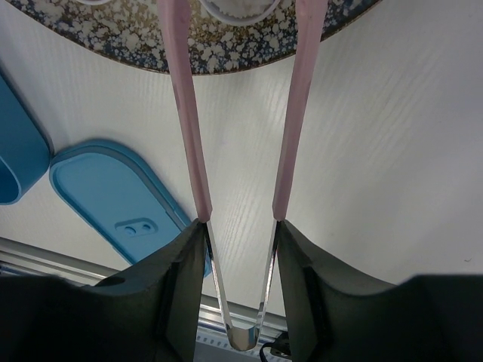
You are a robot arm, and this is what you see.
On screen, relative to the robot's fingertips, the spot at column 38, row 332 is lower.
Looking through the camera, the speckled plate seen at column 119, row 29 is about 16.1 centimeters away.
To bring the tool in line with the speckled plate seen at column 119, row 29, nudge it left.
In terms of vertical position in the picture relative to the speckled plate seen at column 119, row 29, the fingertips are further down.
